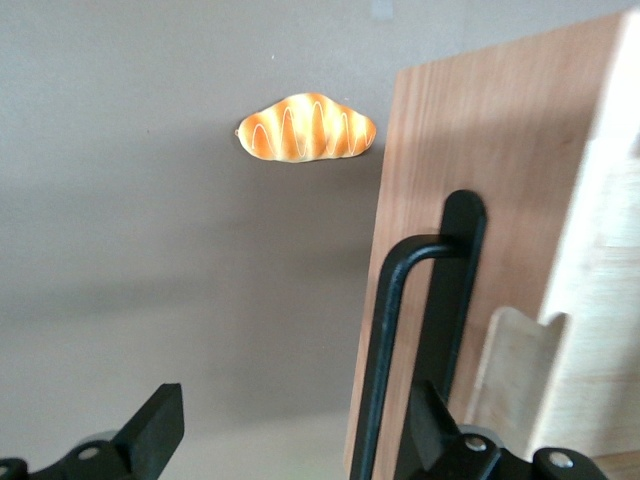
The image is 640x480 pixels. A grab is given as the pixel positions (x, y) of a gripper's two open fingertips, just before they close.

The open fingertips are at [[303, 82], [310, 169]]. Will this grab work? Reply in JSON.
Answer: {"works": true}

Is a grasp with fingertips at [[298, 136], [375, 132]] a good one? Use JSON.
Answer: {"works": false, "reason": "finger_hits_object"}

